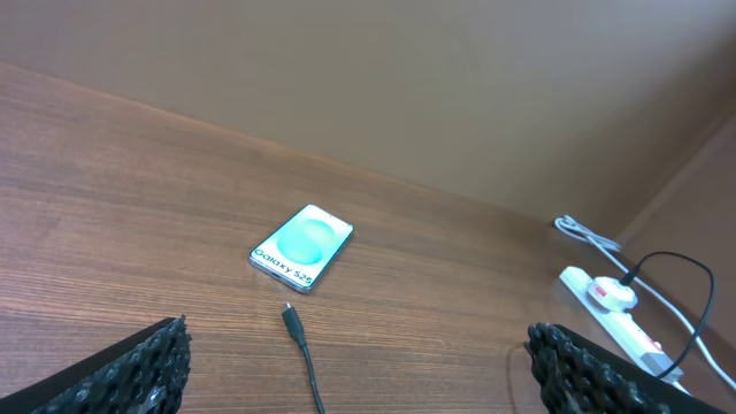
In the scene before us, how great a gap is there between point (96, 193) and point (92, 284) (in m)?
0.115

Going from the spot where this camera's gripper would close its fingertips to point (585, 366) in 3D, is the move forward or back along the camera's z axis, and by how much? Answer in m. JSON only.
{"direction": "back", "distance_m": 0.017}

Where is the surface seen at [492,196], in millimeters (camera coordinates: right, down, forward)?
(267, -26, 802)

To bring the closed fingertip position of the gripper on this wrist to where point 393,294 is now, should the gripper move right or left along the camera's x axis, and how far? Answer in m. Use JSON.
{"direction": "right", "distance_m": 0.029}

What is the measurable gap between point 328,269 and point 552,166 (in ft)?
2.003

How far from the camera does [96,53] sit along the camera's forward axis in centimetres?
47.8

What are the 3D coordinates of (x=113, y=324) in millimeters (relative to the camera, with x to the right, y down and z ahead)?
(-175, 80, 253)

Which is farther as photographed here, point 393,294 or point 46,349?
point 393,294

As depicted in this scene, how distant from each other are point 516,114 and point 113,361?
73.7 cm

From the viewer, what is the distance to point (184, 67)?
51.2 cm

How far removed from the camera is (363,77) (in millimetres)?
584

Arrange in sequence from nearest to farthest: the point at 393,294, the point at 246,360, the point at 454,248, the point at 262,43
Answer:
the point at 246,360 < the point at 393,294 < the point at 262,43 < the point at 454,248

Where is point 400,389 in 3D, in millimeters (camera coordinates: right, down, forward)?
(27, 153, 312)

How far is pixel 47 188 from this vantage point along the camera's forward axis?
32.6 cm

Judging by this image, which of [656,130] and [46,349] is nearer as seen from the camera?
[46,349]

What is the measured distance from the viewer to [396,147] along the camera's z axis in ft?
2.203

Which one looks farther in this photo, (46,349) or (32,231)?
(32,231)

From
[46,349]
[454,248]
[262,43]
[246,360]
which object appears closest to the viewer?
[46,349]

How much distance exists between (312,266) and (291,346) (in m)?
0.096

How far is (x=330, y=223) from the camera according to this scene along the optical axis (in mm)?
461

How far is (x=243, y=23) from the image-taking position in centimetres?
50.0

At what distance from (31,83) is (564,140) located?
870 millimetres

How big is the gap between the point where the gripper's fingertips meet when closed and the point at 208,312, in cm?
24.0

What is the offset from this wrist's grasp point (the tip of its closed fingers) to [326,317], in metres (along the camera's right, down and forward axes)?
(-0.038, 0.067, 0.247)

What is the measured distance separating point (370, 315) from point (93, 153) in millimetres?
337

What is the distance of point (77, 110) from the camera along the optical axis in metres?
0.440

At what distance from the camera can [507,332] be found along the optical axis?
1.463ft
